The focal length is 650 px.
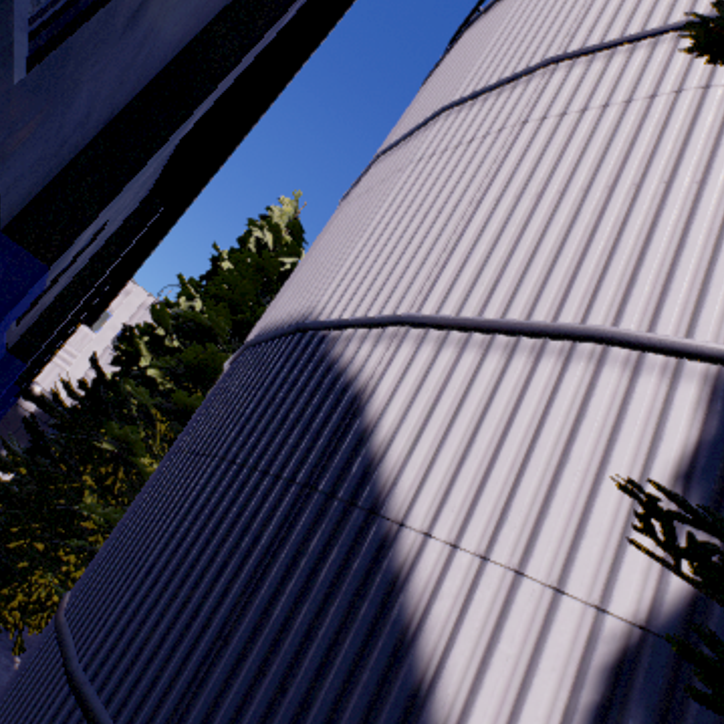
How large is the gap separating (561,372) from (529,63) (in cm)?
396

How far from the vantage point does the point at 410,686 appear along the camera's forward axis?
318 cm

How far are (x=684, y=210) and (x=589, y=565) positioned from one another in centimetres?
220

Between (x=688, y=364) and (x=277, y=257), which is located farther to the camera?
(x=277, y=257)

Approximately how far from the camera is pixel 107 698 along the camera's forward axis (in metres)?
4.43

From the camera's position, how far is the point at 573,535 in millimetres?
3174

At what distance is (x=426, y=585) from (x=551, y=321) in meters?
1.66

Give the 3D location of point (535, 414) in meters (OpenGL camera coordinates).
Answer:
(0.94, -0.26, -3.63)

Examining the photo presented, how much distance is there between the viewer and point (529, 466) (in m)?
3.47

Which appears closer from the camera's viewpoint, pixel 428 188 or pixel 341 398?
pixel 341 398

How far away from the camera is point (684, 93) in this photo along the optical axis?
4461 millimetres

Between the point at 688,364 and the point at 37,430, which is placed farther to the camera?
the point at 37,430

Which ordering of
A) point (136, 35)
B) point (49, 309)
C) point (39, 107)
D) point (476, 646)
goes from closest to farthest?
1. point (476, 646)
2. point (39, 107)
3. point (136, 35)
4. point (49, 309)

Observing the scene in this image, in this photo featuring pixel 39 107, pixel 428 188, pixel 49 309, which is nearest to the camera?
pixel 39 107

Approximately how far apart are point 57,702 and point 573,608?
3753 mm

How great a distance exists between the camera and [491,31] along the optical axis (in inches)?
305

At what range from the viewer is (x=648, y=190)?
4.11 m

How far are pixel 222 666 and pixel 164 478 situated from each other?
9.38 feet

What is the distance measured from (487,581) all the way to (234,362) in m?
4.95

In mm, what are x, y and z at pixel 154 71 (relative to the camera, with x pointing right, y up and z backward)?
(-2003, 2803, -5788)

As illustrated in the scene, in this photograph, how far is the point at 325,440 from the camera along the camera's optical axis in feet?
14.8

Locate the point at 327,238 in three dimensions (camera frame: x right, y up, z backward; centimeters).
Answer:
(-41, 150, -754)

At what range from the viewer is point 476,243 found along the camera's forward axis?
481 cm
